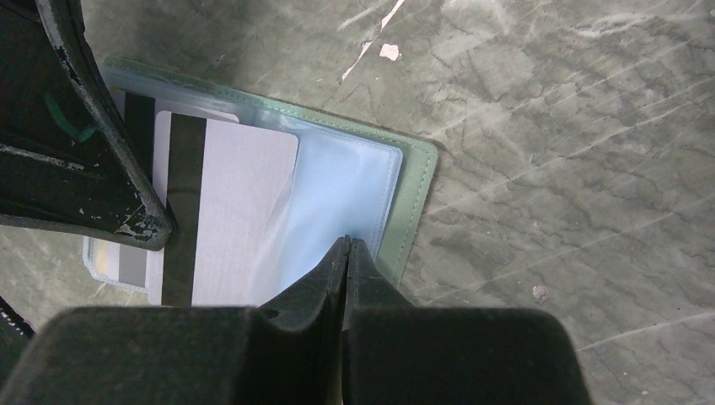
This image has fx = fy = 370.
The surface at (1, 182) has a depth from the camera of 11.4 cm.
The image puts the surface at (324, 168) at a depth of 15.2 cm.
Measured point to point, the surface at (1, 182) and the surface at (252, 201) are 7.9 cm apart.
